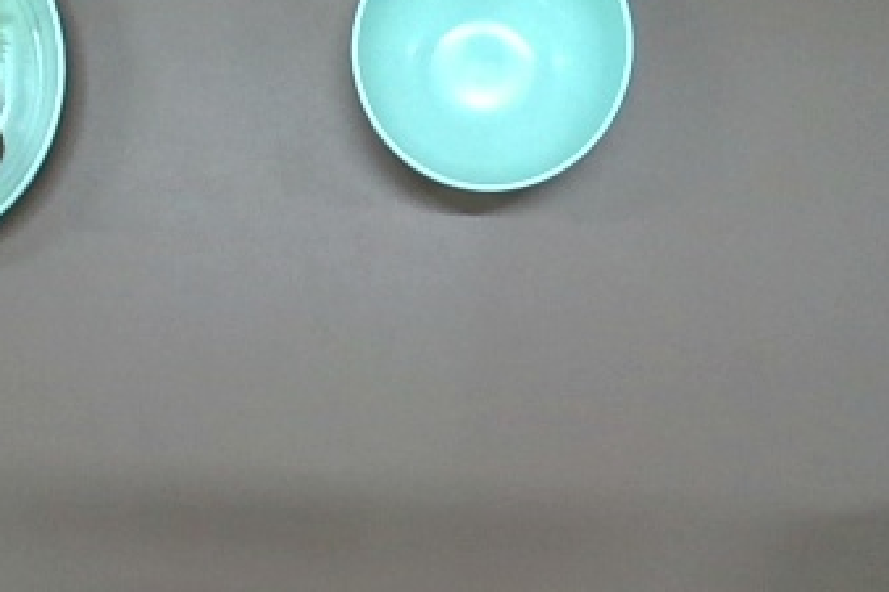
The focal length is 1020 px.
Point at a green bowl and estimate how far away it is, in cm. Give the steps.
Position in the image: (495, 22)
Opposite edges: (353, 47), (632, 47)
Apparent size = 632 − 353 = 279 px
Actual size ≈ 13.5 cm
Distance = focal length × actual size ÷ apparent size = 1020 × 13.5 ÷ 279 = 49.4 cm
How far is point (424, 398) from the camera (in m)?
0.563
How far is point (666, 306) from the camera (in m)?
0.557
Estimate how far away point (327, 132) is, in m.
0.543
